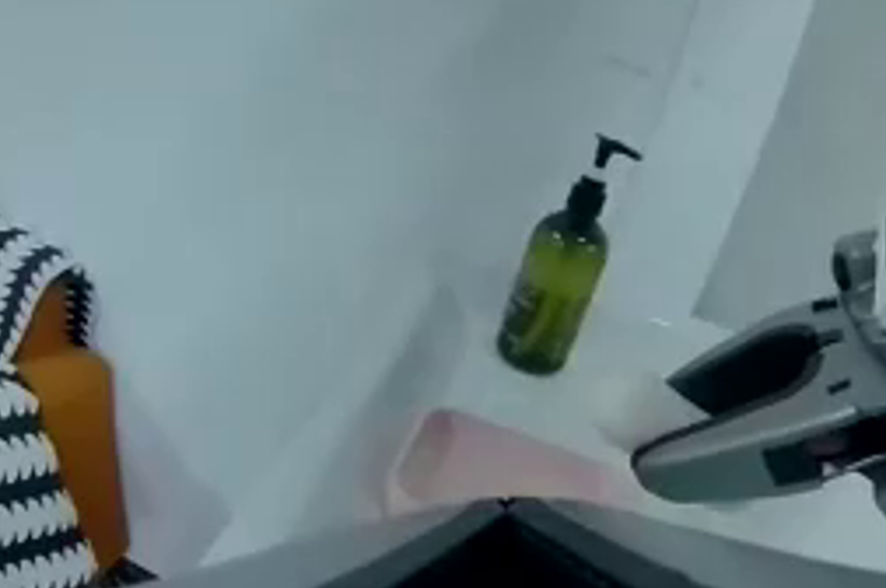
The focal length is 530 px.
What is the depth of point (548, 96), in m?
0.426
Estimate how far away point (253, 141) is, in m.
0.466
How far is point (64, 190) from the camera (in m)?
0.511
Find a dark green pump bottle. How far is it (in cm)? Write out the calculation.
Position in the image: (565, 257)
Edges: (527, 368), (605, 139)
Apparent size = √((605 - 527)² + (368 - 139)²) = 242 px
Physical size ≈ 18.0 cm
Depth = focal length × physical size / apparent size = 530 × 18.0 / 242 = 39.4 cm
